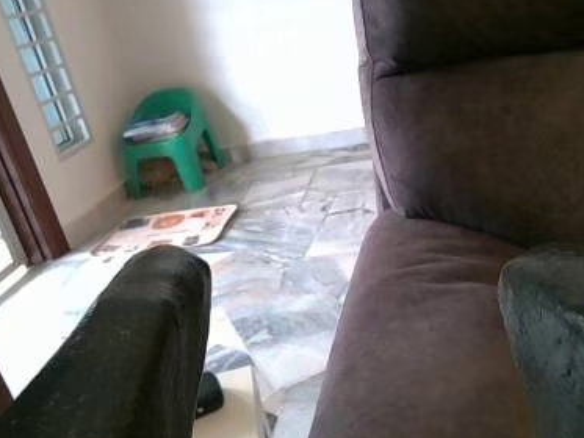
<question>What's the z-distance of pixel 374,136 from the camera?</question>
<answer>Approx. 81.1 centimetres.</answer>
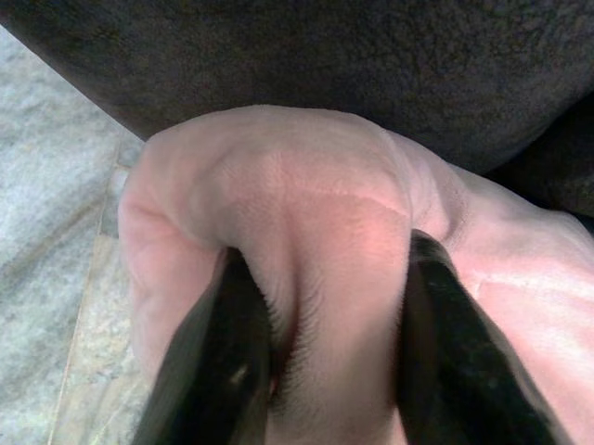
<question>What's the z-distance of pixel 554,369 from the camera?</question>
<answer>Approx. 9.9 centimetres.</answer>
